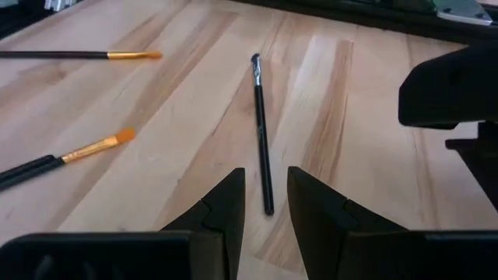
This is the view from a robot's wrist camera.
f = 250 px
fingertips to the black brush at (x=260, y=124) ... 0.077 meters.
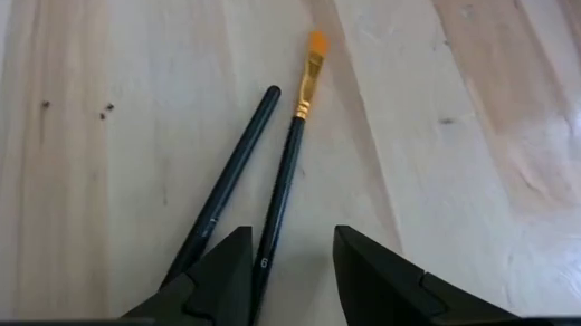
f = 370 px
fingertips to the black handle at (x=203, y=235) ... 0.029 meters.
